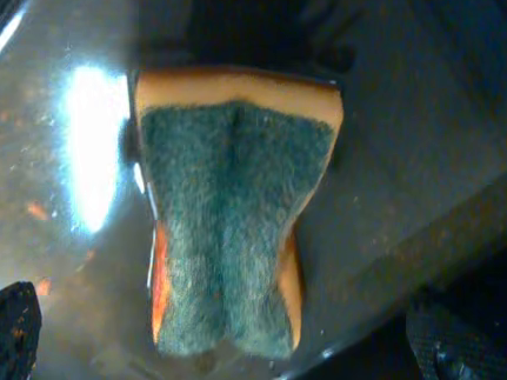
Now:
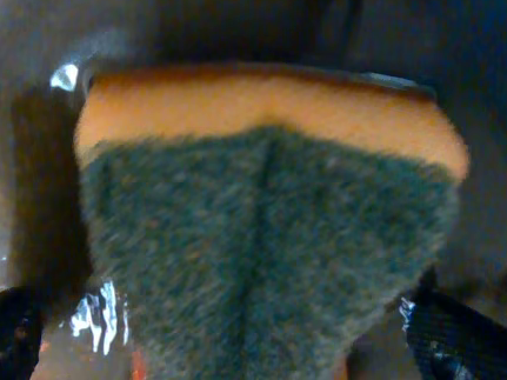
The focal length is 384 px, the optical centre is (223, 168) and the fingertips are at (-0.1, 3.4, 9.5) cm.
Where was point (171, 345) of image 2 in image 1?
[182, 222]
